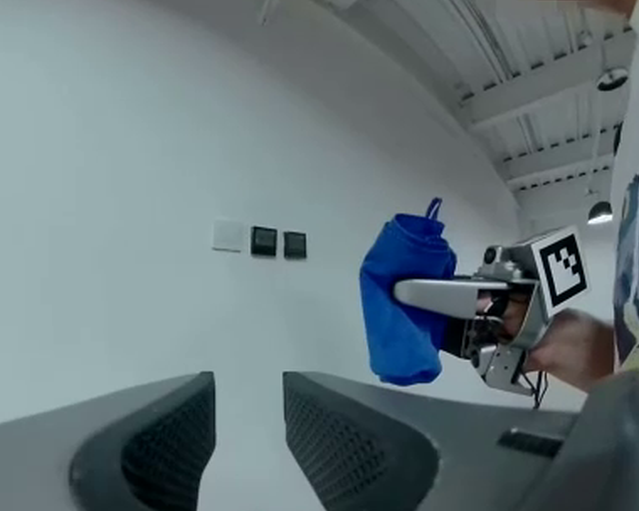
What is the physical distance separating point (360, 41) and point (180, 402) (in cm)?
184.7

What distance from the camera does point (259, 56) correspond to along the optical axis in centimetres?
85.6

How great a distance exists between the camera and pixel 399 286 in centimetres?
24.0

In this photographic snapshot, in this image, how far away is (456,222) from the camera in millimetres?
1962

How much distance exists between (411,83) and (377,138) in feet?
2.684

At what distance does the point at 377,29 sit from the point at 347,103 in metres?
0.913

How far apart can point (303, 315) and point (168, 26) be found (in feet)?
3.732

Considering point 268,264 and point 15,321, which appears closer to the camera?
point 15,321

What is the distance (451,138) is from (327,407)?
2.833 meters

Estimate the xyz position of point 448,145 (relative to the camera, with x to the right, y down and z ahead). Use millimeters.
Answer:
(1193, -959, 2192)

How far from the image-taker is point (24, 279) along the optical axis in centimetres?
31.0

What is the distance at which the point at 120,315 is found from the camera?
46.1 centimetres

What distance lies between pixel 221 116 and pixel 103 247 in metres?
0.546

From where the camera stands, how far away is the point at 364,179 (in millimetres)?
1171

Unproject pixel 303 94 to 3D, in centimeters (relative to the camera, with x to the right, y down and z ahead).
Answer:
(-3.7, -68.5, 98.7)

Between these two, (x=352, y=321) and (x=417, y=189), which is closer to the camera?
(x=352, y=321)

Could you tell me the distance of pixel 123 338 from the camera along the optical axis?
45.8cm

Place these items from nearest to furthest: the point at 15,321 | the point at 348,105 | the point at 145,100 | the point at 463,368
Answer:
the point at 15,321 → the point at 145,100 → the point at 348,105 → the point at 463,368

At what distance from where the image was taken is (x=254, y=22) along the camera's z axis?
2.849 feet

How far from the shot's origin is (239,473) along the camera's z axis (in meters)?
0.607

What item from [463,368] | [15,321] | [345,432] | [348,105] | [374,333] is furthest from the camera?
[463,368]

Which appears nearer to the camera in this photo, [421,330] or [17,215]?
[421,330]

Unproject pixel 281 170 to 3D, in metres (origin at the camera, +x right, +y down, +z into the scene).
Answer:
(-0.122, -0.295, 0.847)
